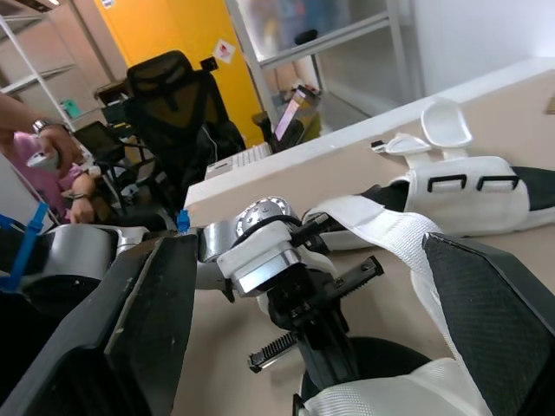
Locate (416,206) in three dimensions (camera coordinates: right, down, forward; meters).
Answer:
(0.125, -0.004, 0.309)

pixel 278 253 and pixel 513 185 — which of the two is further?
pixel 513 185

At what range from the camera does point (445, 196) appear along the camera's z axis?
29.9 centimetres

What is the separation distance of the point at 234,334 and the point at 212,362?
2.9 cm

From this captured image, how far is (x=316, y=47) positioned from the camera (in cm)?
106.2

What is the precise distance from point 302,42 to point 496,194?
37.88 inches

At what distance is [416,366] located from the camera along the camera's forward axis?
215mm

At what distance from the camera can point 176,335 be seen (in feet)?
0.252

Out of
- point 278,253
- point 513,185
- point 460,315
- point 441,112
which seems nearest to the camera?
point 460,315

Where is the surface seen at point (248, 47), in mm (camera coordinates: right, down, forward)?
(-93, -489, 1011)

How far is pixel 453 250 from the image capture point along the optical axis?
0.283ft

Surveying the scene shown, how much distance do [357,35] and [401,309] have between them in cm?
102.0

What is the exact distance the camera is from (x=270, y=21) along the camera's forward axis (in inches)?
41.44

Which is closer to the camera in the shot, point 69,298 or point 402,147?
point 69,298

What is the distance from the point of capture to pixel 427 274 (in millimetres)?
105

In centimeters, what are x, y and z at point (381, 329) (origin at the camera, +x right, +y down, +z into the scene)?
(7.8, 9.2, 26.2)

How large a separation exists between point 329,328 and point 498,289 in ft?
0.556

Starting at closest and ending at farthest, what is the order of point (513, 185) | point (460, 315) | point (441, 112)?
point (460, 315) → point (513, 185) → point (441, 112)

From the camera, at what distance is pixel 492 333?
0.071 metres

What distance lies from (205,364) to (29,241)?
0.594 ft

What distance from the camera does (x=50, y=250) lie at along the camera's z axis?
0.927 feet

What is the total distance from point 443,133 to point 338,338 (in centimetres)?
26.9

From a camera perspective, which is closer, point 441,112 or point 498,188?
point 498,188
